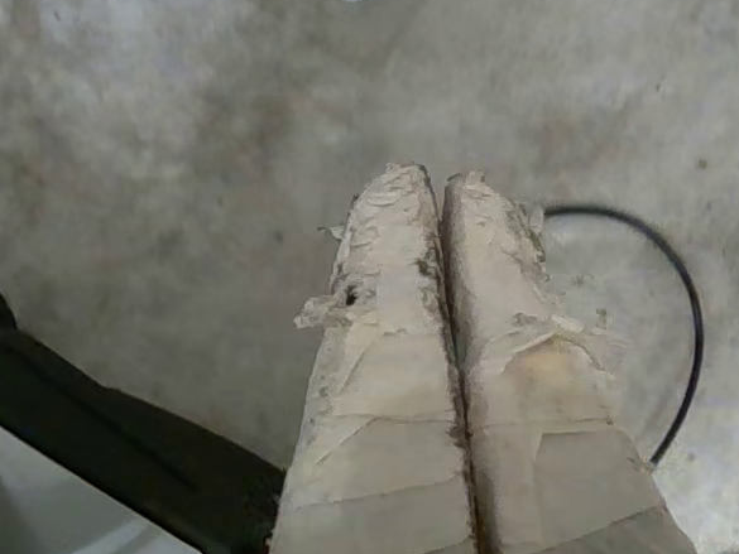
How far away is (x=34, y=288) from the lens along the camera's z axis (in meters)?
0.601

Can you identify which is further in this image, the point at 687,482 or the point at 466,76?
the point at 687,482

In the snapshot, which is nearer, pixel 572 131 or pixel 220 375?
pixel 572 131

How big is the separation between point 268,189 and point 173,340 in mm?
135

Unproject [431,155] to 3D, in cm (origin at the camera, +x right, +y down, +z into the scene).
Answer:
(4.2, -8.5, 56.5)

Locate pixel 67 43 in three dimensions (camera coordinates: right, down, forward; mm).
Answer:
(-212, -164, 560)

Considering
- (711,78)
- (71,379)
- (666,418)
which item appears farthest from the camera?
(666,418)

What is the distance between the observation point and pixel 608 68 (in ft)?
1.788

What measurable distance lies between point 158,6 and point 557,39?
27.4 centimetres

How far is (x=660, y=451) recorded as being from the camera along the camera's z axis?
598 millimetres

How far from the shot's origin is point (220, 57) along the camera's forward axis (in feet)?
1.826

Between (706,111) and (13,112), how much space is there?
0.486 meters

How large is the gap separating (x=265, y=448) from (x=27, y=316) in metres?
0.205

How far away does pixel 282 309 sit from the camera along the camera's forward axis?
0.596 metres

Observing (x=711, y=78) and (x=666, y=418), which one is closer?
(x=711, y=78)

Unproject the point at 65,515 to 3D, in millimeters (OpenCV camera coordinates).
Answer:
(-139, 108, 369)

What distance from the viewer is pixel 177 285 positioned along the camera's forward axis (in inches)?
23.43

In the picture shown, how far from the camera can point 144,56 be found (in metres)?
0.559

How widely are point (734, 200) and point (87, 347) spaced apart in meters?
0.481

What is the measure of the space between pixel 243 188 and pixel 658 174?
0.956 feet

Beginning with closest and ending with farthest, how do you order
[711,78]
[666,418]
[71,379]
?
[71,379] → [711,78] → [666,418]

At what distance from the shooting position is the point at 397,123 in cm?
56.1

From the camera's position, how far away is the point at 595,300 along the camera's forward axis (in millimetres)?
583
